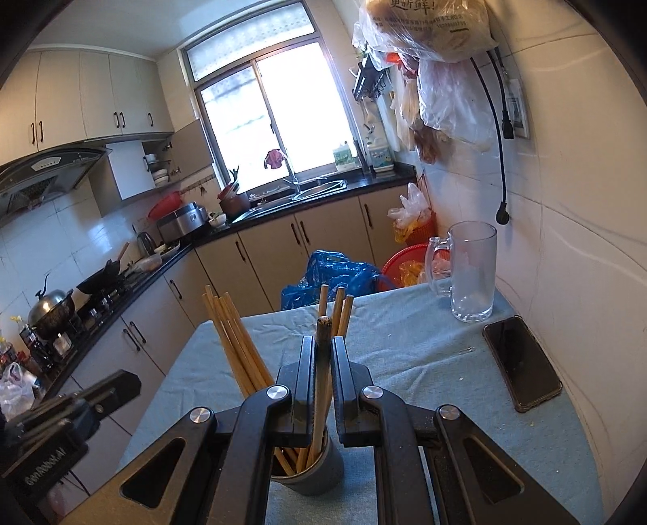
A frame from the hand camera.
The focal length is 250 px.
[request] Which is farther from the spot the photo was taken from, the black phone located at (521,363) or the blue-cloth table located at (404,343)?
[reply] The blue-cloth table
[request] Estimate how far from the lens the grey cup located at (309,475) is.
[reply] Around 15.7 centimeters
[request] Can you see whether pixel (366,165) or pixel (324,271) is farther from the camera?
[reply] Pixel (366,165)
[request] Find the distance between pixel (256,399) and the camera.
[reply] Around 7.4 centimeters
